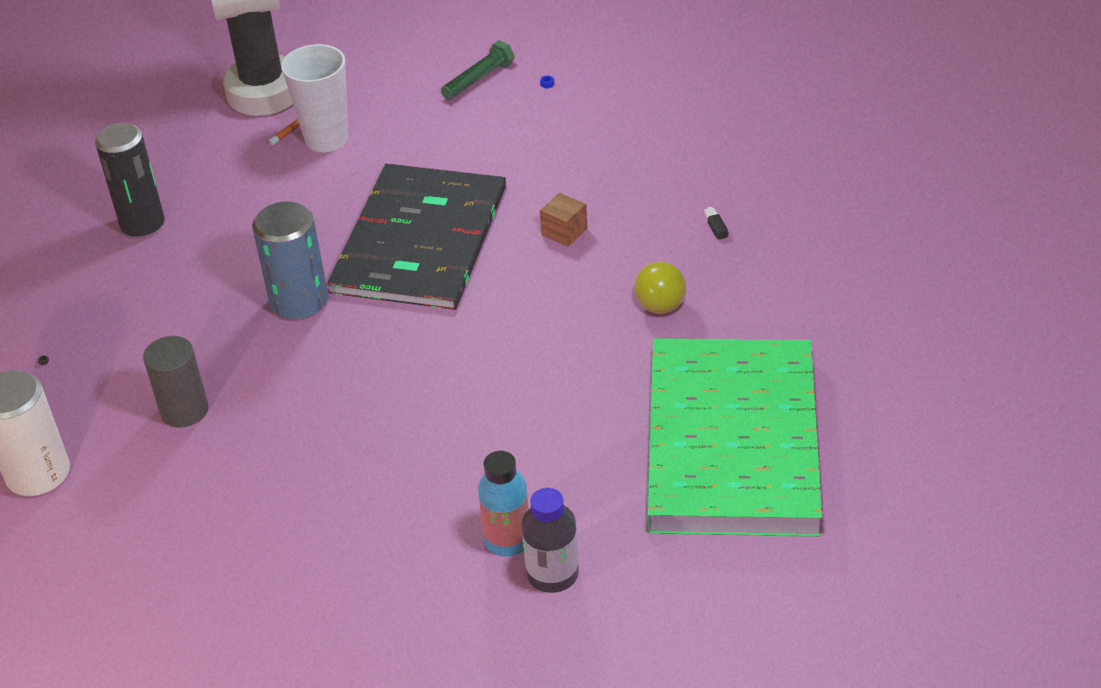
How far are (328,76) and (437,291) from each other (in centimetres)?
31.9

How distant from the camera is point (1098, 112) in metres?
2.111

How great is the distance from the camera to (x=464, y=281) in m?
1.934

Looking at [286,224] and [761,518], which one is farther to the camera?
[286,224]

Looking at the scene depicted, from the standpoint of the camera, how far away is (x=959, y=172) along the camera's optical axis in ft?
6.701

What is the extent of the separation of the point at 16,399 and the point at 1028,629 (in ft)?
3.213

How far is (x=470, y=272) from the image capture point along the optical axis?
1954mm

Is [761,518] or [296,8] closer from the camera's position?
[761,518]

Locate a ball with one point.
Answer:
(660, 287)

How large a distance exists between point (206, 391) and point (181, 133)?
0.466 meters

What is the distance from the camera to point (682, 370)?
5.881 ft

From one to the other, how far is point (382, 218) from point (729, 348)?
0.459 metres

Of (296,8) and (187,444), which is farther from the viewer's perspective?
(296,8)

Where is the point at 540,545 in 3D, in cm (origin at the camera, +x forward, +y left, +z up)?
(158.4, 0.9, -18.4)

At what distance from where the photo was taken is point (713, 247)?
1970 millimetres

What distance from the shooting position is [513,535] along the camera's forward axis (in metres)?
1.644

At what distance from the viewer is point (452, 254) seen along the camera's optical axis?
1.962 metres

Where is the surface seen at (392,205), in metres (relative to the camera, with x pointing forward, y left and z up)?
(2.030, 0.185, 0.162)

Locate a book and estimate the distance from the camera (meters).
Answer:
[733,439], 1.721 meters
